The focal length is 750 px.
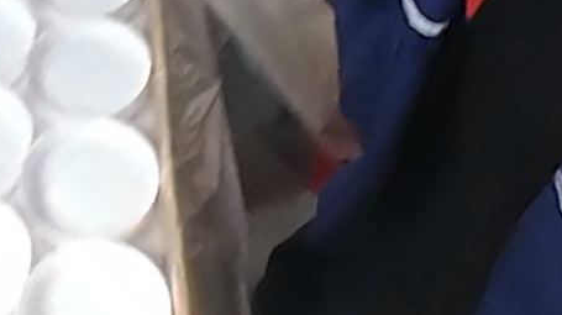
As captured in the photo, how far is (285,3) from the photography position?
806mm

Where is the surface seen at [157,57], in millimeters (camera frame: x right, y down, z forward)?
(-75, -61, 446)

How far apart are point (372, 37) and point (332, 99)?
1.610 feet

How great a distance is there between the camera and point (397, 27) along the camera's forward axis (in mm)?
338

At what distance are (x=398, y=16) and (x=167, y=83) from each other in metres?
0.157

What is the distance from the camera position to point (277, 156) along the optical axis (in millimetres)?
1220

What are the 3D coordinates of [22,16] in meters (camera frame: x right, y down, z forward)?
(-0.182, -0.099, 0.510)

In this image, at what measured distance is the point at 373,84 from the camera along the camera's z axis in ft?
1.209

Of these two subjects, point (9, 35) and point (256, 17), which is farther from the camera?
point (256, 17)

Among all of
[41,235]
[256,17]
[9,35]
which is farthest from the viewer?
[256,17]

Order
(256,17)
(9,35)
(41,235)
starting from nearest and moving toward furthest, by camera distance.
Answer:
(41,235)
(9,35)
(256,17)

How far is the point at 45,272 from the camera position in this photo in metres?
0.389

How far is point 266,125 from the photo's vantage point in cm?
119.4

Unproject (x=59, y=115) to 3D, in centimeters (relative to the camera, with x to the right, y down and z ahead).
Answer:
(-13.8, -2.6, 45.5)

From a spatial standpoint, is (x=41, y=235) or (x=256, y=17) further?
(x=256, y=17)

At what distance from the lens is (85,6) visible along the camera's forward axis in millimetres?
498

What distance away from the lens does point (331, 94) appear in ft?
2.703

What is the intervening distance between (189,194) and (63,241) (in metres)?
0.074

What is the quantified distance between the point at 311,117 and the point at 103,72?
410 mm

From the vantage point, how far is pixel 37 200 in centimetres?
41.2

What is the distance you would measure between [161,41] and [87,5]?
0.080 meters

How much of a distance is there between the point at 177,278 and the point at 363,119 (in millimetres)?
128
